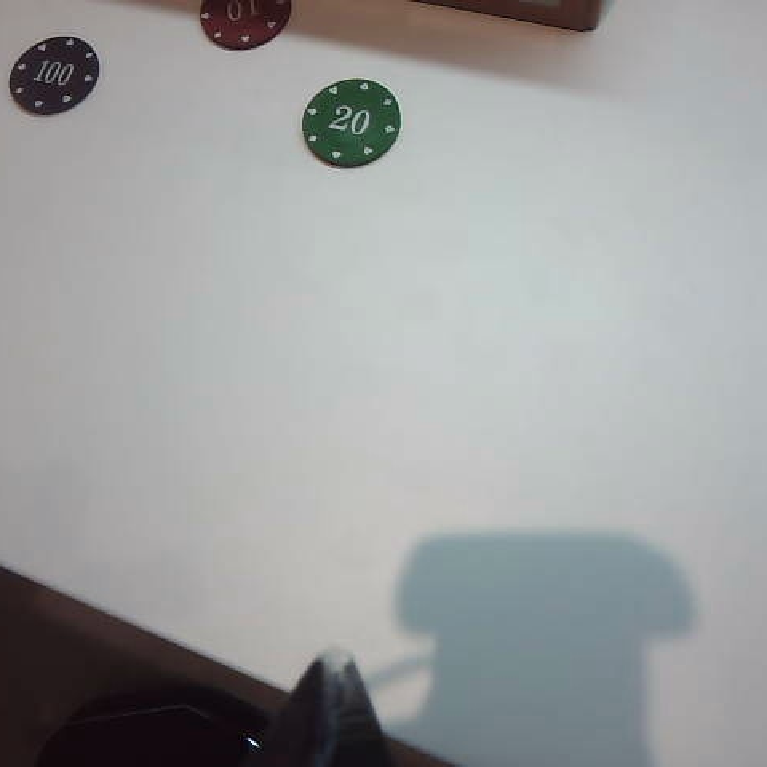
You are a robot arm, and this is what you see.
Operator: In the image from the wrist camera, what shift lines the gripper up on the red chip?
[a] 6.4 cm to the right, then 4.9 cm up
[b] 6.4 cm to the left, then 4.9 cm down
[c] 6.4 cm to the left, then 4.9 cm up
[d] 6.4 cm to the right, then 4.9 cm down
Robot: [c]
